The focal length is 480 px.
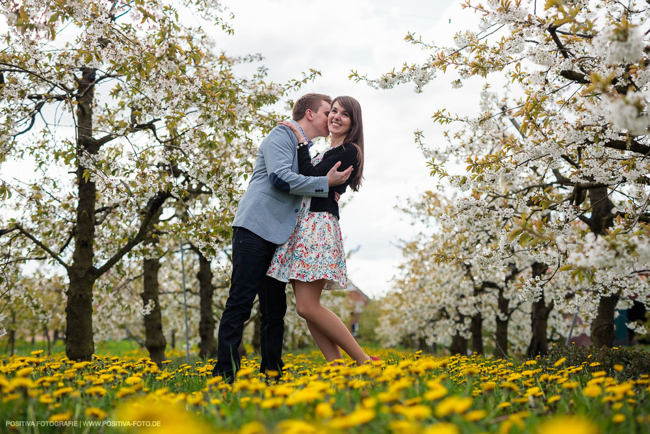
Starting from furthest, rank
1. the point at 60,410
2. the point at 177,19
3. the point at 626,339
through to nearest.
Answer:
1. the point at 626,339
2. the point at 177,19
3. the point at 60,410

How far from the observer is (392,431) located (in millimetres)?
1353

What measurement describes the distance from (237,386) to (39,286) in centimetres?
1137

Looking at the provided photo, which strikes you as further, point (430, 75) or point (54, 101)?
point (54, 101)

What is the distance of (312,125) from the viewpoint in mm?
3586

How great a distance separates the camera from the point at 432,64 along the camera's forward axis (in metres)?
3.96

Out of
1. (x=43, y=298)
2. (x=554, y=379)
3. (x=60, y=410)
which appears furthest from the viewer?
(x=43, y=298)

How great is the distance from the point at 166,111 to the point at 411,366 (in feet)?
13.2

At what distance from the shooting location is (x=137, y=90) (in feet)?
15.8

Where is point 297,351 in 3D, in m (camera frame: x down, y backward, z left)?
(4.51, -16.08, 0.93)

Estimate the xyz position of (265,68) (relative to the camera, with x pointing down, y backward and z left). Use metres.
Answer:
(-2.21, -7.15, 0.89)

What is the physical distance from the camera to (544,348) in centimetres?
770

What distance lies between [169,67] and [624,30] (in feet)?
11.6

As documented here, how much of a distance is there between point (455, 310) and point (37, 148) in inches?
442

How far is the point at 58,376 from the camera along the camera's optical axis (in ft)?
7.56

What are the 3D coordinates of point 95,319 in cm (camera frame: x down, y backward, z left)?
(284, -1327, 635)

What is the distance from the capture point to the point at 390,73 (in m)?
4.04

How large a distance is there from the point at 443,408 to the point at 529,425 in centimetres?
36

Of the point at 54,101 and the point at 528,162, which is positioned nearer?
the point at 528,162

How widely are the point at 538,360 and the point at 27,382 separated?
169 inches

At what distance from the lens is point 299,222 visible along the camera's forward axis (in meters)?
3.35

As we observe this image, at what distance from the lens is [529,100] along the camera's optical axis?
132 inches

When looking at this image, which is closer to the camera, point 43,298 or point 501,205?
point 501,205
